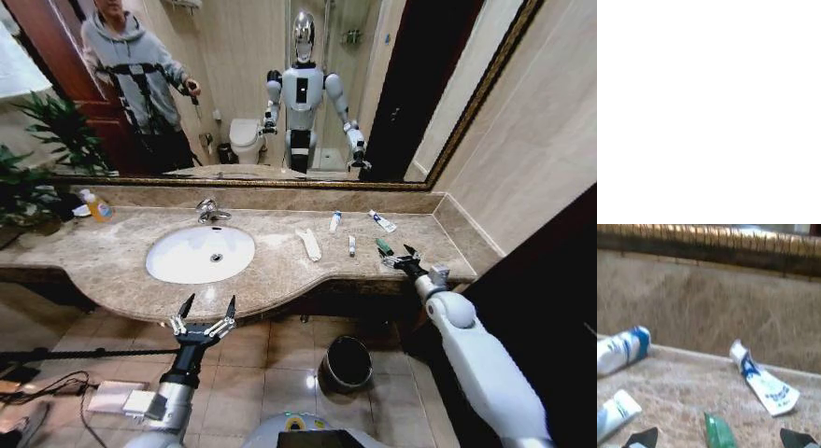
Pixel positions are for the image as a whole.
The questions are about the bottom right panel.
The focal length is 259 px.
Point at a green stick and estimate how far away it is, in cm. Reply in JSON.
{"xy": [720, 438], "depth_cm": 26.2}
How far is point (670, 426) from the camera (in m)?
0.311
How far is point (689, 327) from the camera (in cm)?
49.3
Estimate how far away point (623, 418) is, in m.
0.304
